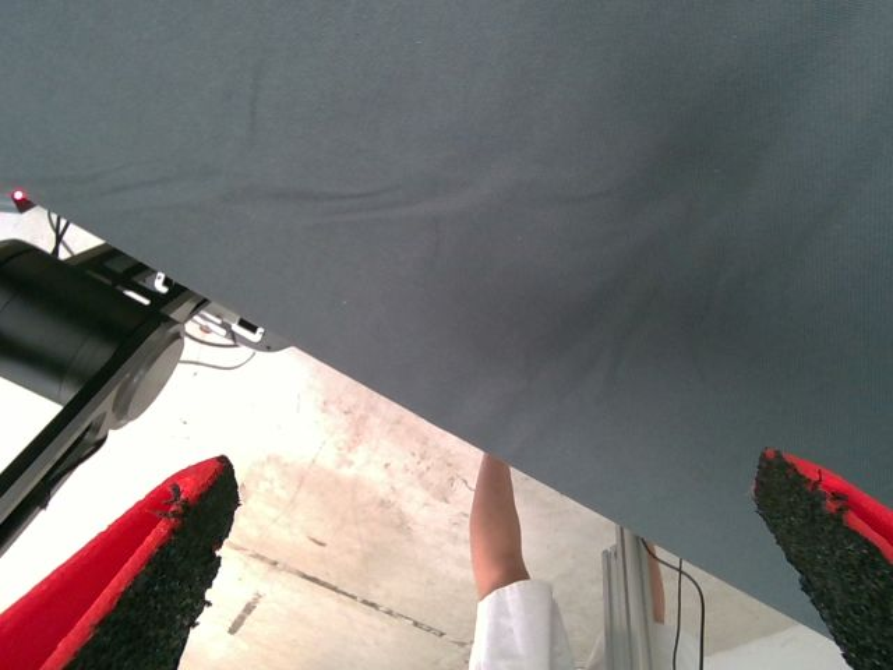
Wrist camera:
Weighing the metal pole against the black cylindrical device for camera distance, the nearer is the black cylindrical device.
